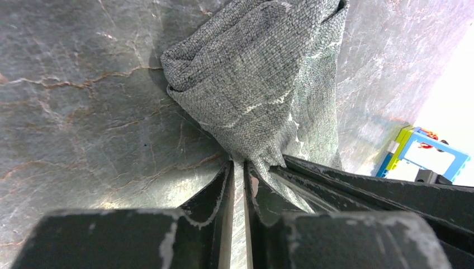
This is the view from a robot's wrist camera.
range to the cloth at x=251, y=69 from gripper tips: 0.07 m.
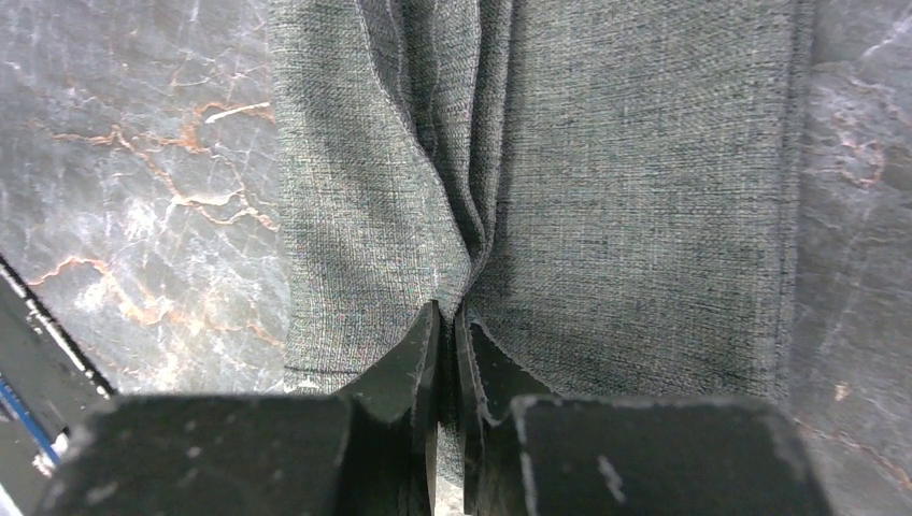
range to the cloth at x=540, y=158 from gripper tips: 0.06 m.
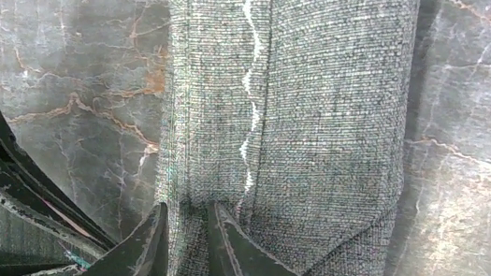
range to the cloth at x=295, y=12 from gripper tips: 0.08 m.
